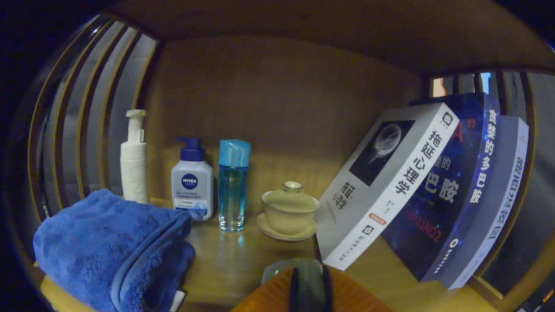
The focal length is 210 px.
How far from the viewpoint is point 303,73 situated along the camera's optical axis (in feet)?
1.058

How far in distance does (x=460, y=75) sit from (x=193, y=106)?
0.463 metres

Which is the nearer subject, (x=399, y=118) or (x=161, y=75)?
(x=399, y=118)

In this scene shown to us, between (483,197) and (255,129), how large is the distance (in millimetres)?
333

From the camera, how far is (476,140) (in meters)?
0.136

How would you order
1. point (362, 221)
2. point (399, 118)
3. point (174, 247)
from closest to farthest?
point (174, 247) → point (362, 221) → point (399, 118)

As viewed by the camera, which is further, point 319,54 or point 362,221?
point 319,54

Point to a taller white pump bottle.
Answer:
(134, 158)

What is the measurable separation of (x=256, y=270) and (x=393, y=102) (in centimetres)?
38.5

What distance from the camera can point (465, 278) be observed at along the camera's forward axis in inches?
4.72

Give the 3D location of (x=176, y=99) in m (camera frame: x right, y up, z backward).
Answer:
(-0.177, 0.120, -0.316)

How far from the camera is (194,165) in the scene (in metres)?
0.266

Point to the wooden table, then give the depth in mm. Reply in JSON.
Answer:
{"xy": [231, 270], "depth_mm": 185}

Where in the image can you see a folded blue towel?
[115,254]

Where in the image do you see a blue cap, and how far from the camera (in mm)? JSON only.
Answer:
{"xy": [192, 154], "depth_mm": 267}

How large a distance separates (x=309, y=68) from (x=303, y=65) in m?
0.012

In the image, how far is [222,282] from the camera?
0.163 m

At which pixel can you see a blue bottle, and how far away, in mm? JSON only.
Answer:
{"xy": [233, 184], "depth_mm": 258}

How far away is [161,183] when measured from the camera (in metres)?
0.333

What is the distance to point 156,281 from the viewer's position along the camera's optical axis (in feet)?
0.343

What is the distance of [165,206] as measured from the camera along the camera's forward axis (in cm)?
31.5

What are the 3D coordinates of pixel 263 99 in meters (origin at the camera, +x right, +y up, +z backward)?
(-0.025, 0.108, -0.325)
